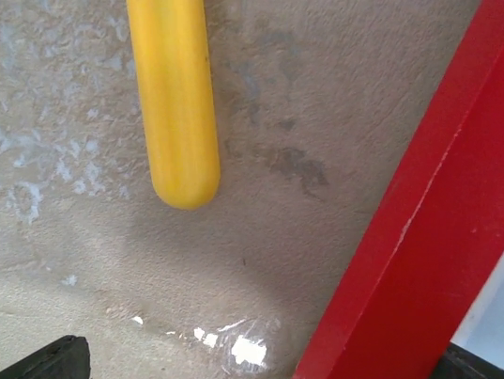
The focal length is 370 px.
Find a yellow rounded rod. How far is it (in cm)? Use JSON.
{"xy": [169, 35], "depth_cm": 8.1}
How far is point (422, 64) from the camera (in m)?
0.095
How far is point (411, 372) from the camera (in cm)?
8.1
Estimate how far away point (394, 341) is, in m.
0.079
